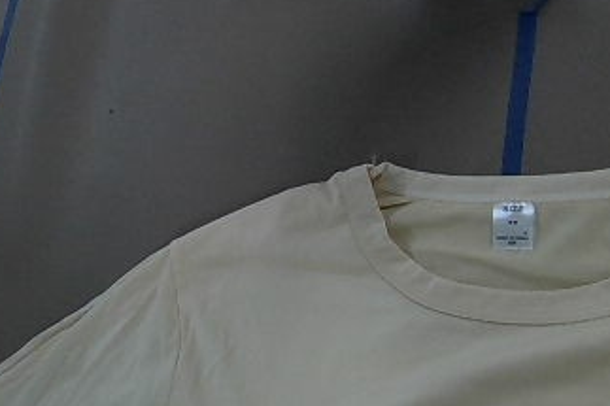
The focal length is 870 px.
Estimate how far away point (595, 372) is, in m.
0.420
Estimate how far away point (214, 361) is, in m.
0.518
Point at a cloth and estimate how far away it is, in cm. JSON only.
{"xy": [325, 367], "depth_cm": 48.5}
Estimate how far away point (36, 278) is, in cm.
60.3
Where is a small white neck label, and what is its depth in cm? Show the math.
Pixel: (514, 218)
Endpoints: (514, 203), (514, 250)
Size in the image = 250 - 203 = 47 px
True size: about 2.5 cm
Distance from the camera = focal length * true size / size in the image = 870 * 2.5 / 47 = 46.3 cm
